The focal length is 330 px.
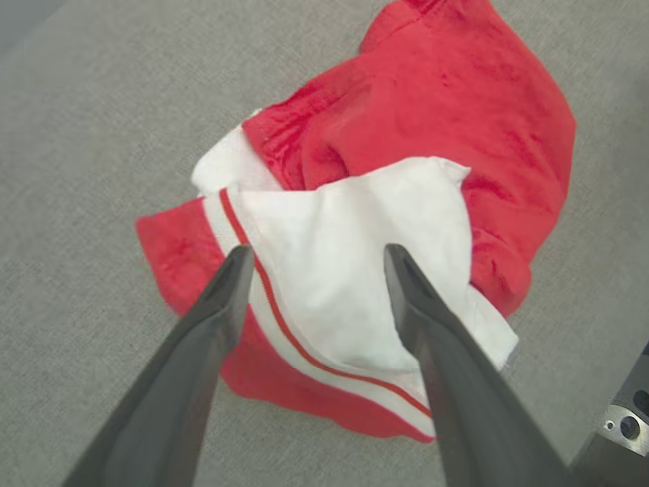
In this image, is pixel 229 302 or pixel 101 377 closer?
pixel 229 302

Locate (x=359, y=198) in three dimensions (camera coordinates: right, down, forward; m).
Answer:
(0.014, -0.019, 0.136)

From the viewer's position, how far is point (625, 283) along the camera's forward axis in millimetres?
220

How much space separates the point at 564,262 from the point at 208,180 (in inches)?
8.60

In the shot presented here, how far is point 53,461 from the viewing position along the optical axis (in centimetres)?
16.9

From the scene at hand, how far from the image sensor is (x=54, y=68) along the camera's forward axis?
211 millimetres

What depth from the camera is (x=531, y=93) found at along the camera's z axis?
214mm

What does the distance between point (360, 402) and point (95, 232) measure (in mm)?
177

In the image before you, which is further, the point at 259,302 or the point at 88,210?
the point at 88,210

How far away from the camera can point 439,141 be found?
0.659ft

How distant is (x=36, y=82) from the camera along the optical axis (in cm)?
20.9

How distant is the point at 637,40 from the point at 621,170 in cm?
10.7

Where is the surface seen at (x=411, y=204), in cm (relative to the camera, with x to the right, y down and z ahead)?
(3.5, -1.6, 13.7)

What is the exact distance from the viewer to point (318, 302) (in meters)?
0.131

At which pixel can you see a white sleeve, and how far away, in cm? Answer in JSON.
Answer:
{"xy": [345, 270], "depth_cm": 13.2}

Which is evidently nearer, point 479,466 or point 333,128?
point 479,466

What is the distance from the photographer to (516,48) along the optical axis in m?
0.218

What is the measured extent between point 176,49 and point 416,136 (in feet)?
0.559
